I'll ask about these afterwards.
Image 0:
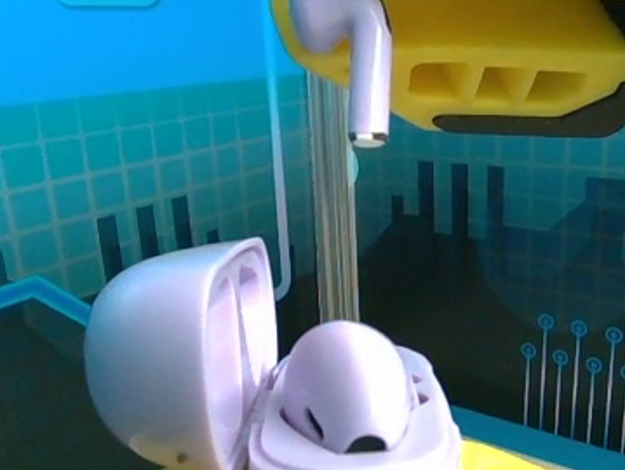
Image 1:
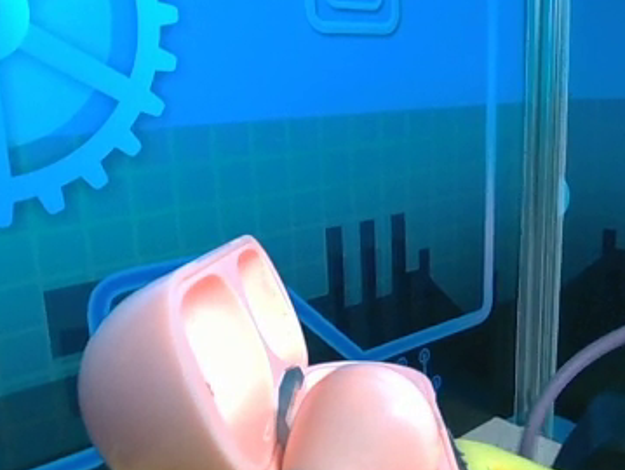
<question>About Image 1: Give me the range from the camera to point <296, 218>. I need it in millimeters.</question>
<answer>approximately 632 millimetres</answer>
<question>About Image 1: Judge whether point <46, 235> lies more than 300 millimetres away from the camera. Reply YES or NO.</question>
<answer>YES</answer>
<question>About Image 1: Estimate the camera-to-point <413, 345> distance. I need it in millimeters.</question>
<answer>approximately 753 millimetres</answer>
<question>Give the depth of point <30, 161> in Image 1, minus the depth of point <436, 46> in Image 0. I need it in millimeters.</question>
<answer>373 millimetres</answer>
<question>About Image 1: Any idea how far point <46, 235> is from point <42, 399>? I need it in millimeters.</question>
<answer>approximately 123 millimetres</answer>
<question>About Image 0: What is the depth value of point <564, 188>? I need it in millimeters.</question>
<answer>approximately 686 millimetres</answer>
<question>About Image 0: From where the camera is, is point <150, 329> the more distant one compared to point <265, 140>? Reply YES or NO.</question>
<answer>NO</answer>
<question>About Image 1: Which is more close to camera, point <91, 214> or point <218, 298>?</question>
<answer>point <218, 298></answer>
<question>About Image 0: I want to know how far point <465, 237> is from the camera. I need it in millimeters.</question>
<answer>approximately 772 millimetres</answer>
